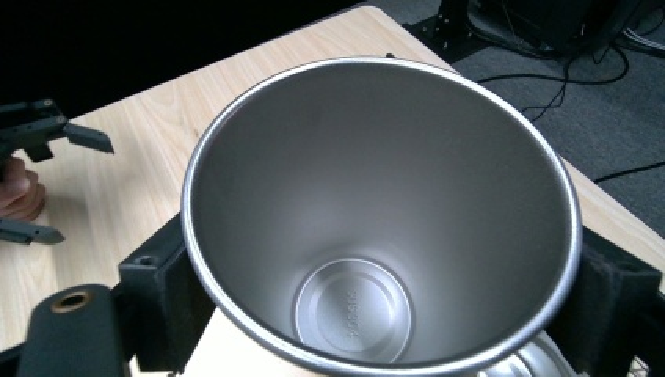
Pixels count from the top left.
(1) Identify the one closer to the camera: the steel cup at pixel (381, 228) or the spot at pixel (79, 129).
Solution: The steel cup at pixel (381, 228).
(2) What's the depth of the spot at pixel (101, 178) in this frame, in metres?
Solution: 0.389m.
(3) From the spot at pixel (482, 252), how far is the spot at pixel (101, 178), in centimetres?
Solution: 42.8cm.
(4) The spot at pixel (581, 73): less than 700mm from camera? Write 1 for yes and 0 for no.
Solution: 0
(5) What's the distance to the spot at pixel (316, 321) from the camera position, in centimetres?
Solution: 11.3cm.
